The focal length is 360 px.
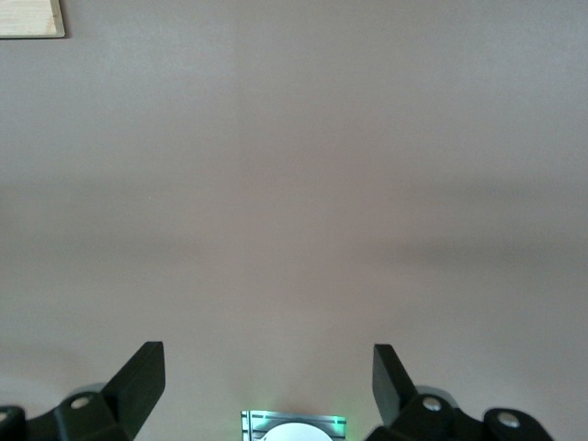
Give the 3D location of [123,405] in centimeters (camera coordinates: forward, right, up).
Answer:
(11.5, -5.6, -6.0)

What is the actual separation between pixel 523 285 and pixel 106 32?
0.699 m

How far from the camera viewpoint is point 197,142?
0.506 meters

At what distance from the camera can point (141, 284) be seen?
591 millimetres

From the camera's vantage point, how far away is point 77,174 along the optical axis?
53.5cm

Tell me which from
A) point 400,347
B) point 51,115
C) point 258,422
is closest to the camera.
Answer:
point 51,115

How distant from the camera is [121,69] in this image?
481 millimetres

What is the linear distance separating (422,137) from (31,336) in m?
0.750

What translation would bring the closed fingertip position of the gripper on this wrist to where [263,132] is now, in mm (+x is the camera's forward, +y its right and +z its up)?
(331, -35, 184)

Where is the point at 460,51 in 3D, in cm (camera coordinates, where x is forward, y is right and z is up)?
(44.5, 20.8, 21.5)

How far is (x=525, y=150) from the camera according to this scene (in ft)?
1.568

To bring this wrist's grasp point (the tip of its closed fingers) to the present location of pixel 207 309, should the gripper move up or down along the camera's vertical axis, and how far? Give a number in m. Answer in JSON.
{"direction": "down", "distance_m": 0.087}

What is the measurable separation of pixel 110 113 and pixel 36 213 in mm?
216

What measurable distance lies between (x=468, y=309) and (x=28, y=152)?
2.363ft

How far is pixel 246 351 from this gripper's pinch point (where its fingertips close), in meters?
0.493

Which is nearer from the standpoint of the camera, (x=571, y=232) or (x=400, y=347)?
(x=571, y=232)

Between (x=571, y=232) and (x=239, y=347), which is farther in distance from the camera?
(x=239, y=347)

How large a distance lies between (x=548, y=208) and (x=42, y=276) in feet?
2.639

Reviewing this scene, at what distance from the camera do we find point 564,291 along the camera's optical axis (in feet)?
1.776

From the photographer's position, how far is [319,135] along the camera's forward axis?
49.1 cm

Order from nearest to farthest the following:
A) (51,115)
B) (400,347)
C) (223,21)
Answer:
(223,21)
(51,115)
(400,347)

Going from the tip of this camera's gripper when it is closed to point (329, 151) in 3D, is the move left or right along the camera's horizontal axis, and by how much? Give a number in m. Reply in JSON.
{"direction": "right", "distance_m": 0.057}

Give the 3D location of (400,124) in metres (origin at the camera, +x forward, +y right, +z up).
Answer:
(0.479, 0.140, 0.132)

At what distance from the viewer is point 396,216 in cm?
52.1

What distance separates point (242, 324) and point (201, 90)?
1.233 ft

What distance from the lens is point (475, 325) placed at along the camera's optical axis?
1.876 feet
